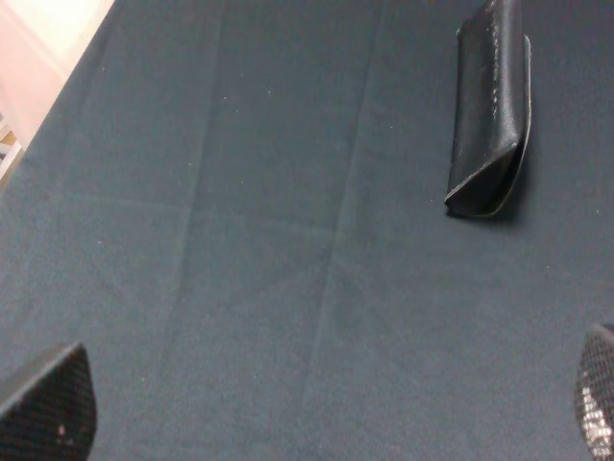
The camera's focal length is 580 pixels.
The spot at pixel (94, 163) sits 0.41 m from the camera.
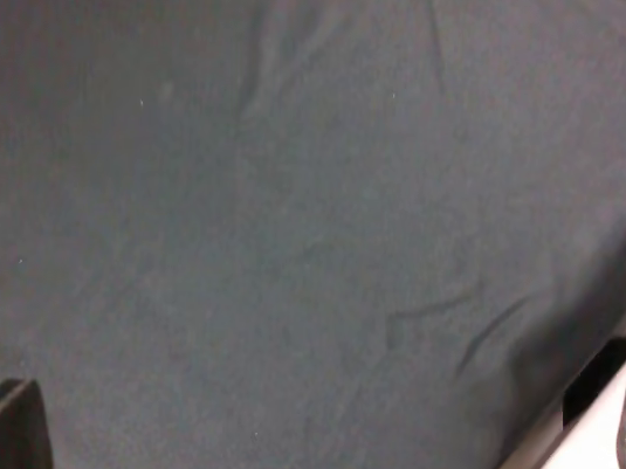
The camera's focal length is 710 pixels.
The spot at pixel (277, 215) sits 0.41 m from the camera.
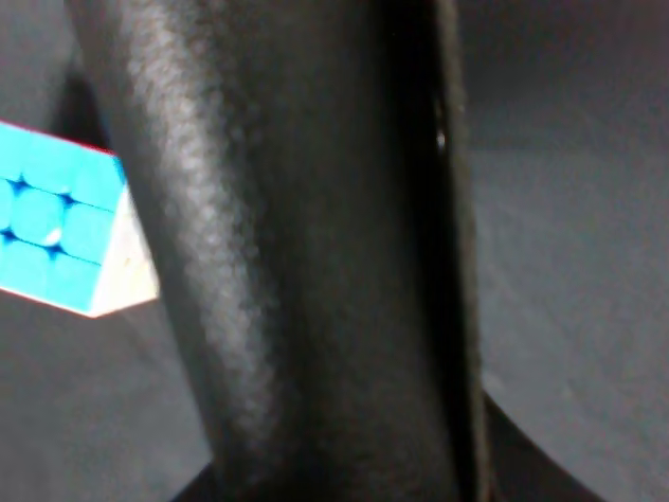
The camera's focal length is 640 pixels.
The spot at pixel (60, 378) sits 0.28 m from the camera.
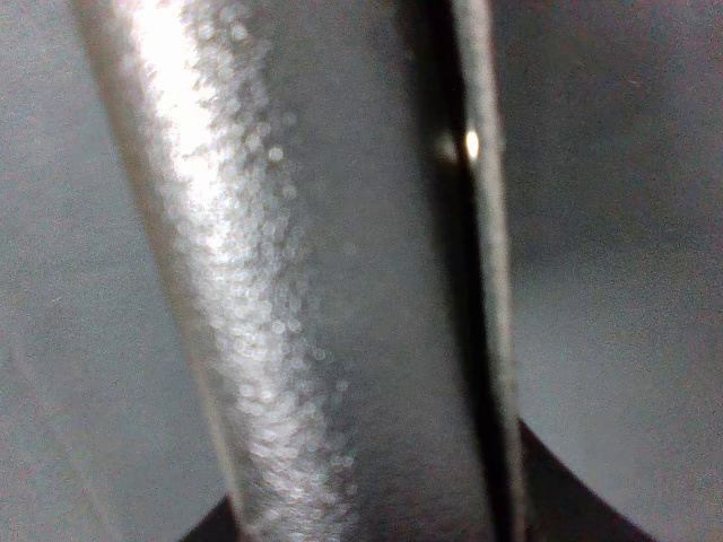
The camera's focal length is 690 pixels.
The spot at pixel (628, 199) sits 0.25 m from the camera.
